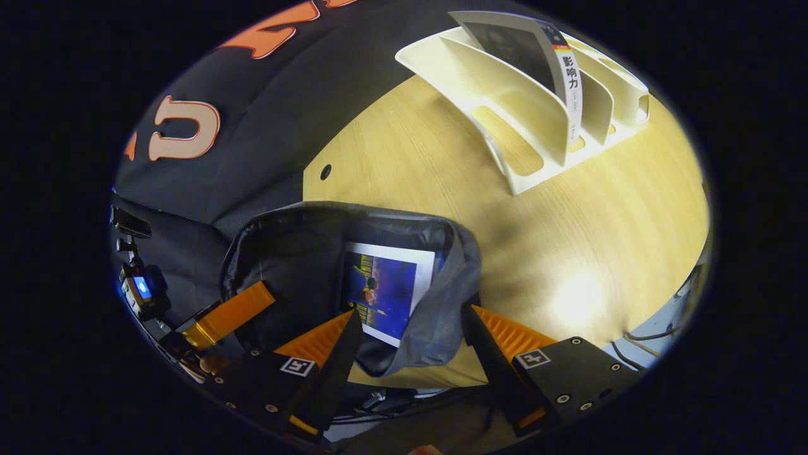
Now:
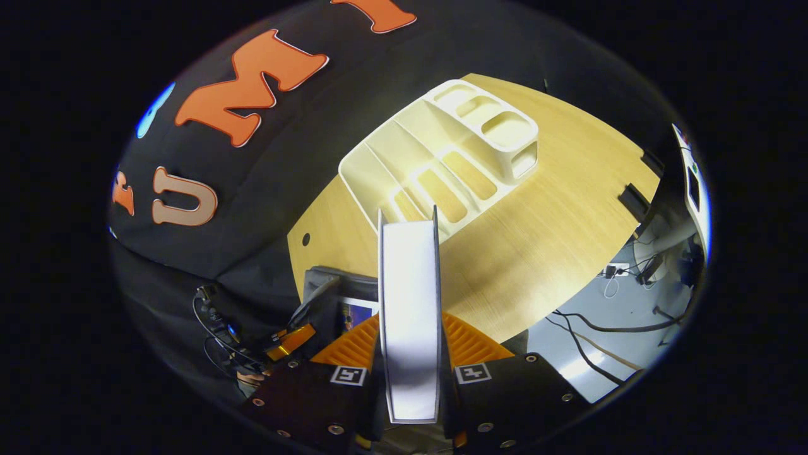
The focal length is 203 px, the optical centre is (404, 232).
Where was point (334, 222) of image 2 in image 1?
[367, 150]
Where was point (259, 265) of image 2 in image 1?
[265, 206]
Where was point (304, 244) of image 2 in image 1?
[323, 177]
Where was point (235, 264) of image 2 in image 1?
[234, 205]
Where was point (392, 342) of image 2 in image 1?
moved
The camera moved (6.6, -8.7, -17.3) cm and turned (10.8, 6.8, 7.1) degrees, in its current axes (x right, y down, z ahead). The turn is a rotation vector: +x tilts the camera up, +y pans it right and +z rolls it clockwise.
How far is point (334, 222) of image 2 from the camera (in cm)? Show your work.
Same point in image 1: (367, 150)
Lens distortion: too large to triangulate
Depth by eye ≈ 63.9 cm
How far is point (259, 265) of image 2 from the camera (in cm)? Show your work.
Same point in image 1: (265, 206)
Lens distortion: too large to triangulate
Depth by eye ≈ 69.7 cm
